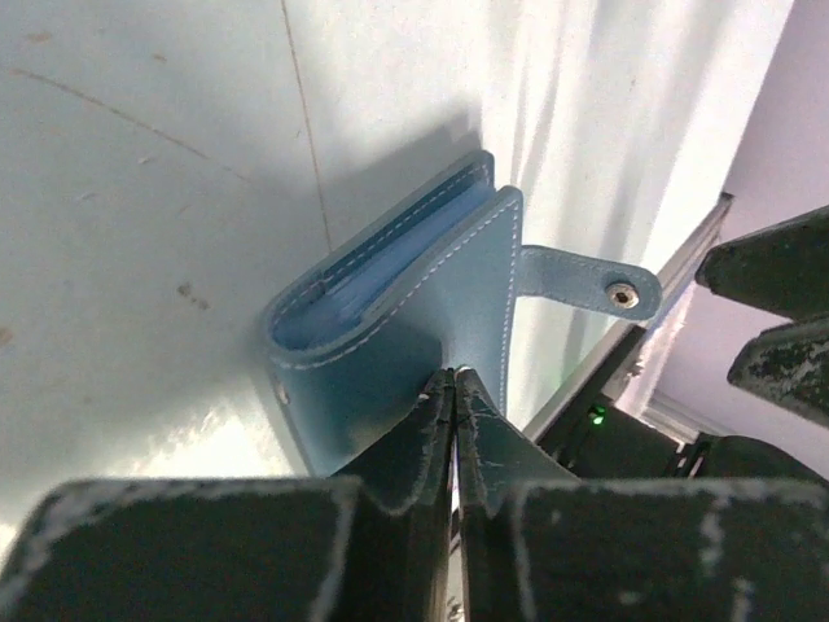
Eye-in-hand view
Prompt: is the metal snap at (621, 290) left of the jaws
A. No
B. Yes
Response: A.

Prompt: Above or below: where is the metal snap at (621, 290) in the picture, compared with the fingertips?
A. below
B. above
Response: B.

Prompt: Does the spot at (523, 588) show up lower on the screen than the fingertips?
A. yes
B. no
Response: A.

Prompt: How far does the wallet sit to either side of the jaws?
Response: left by 1.2 centimeters

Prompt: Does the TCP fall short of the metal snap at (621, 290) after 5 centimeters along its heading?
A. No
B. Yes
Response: A.

